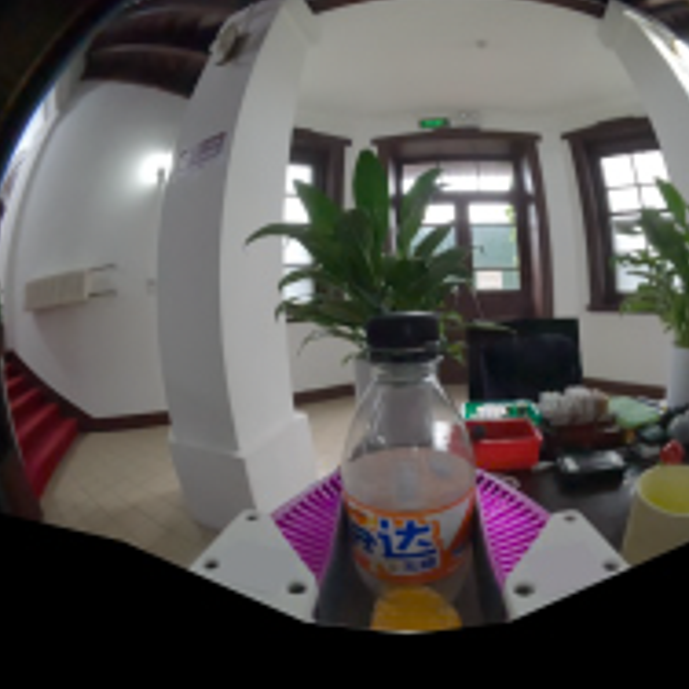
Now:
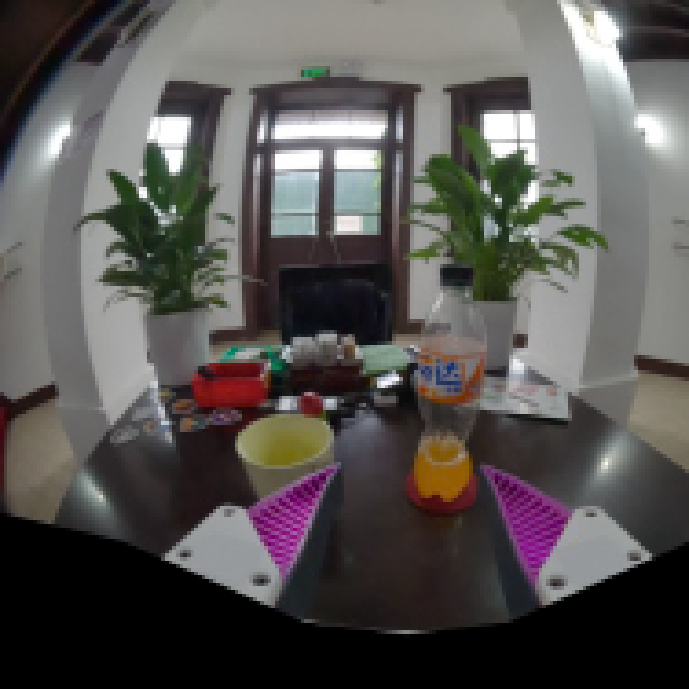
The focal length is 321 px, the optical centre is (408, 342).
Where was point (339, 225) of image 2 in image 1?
[480, 281]
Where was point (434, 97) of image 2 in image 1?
[553, 145]
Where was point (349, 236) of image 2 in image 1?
[491, 292]
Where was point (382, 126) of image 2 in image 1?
[509, 178]
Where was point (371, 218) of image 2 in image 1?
[512, 273]
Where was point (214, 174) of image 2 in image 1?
hidden
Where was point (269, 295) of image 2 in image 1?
hidden
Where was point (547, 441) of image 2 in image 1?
out of view
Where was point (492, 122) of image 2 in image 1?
[611, 168]
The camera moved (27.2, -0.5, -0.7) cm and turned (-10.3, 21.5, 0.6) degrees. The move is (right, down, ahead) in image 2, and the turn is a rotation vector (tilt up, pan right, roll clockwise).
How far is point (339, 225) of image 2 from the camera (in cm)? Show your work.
Match in image 1: (480, 281)
Lens distortion: too large to triangulate
Depth by eye ~ 353.0 cm
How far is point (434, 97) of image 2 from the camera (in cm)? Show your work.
Match in image 1: (553, 145)
Lens distortion: too large to triangulate
Depth by eye ~ 292.2 cm
